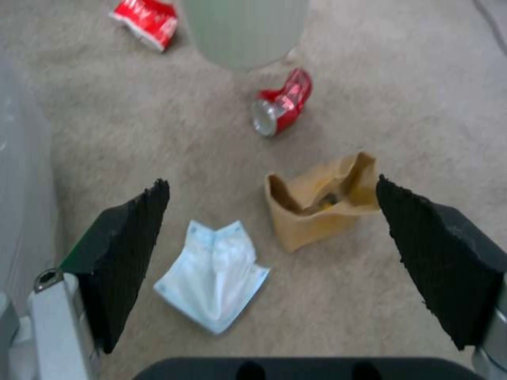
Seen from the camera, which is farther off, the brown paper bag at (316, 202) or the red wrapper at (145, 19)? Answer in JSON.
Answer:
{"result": "red wrapper"}
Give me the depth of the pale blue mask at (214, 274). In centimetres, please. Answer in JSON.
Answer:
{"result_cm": 30.2}
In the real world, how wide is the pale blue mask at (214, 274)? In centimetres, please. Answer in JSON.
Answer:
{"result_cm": 10.1}
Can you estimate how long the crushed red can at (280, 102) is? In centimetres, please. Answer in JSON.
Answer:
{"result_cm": 13.4}
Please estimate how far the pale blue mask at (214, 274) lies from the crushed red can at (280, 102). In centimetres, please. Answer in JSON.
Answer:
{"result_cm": 26.3}
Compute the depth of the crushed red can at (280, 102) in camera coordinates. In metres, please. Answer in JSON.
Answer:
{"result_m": 0.457}
